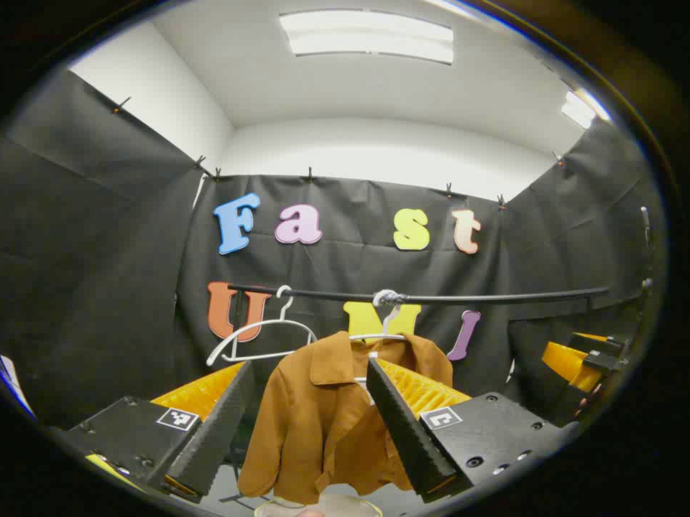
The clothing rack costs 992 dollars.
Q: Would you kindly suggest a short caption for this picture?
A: A robot gripper reaches towards a garment hanging on a rail in a black-draped room.
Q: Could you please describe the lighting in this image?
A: The scene is brightly lit by ceiling lights, with dark, shadowy corners around the rounded edge of the view.
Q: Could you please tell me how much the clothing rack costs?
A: 992 dollars
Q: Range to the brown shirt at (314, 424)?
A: 25.3 centimeters
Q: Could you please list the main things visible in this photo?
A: There is a brown garment on a hanger, an empty white hanger, a black rail, colourful letters, black drapes, ceiling lights and black-and-yellow gripper jaws.
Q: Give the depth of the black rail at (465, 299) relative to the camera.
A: 30.8 centimeters
